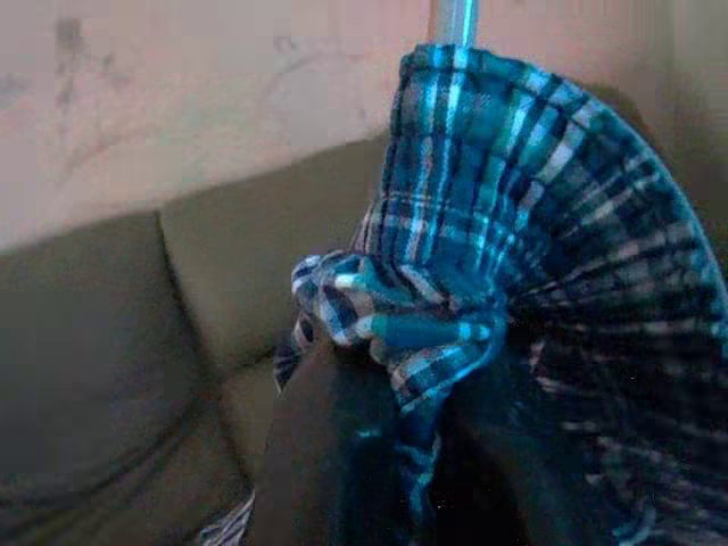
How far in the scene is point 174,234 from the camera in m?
0.848

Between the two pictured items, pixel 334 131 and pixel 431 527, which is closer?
pixel 431 527

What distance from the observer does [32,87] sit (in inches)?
29.36

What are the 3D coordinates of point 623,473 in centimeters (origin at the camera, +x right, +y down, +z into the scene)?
(5.5, 4.4, 9.8)

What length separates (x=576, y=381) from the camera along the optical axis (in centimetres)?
10.6

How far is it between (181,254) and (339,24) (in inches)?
20.57

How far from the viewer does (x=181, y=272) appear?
2.785 ft

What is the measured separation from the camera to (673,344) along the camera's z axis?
0.087 m

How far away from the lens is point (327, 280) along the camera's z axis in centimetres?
7.3

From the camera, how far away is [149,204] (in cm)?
85.0

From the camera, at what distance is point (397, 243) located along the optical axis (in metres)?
0.082

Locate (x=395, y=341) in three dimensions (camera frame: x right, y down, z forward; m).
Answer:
(0.004, 0.009, 0.062)

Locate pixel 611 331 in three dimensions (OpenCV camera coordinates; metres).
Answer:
(0.052, 0.013, 0.097)

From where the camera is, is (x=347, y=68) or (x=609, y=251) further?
(x=347, y=68)

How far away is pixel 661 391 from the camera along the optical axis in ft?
0.302

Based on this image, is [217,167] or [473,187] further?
[217,167]

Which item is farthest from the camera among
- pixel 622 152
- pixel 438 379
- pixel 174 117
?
pixel 174 117

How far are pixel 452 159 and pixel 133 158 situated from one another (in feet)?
2.892

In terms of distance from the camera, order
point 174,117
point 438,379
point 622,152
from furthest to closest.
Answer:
point 174,117
point 622,152
point 438,379

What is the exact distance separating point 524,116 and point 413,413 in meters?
0.054

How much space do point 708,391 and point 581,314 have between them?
0.026 metres

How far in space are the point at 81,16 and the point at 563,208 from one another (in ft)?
3.000
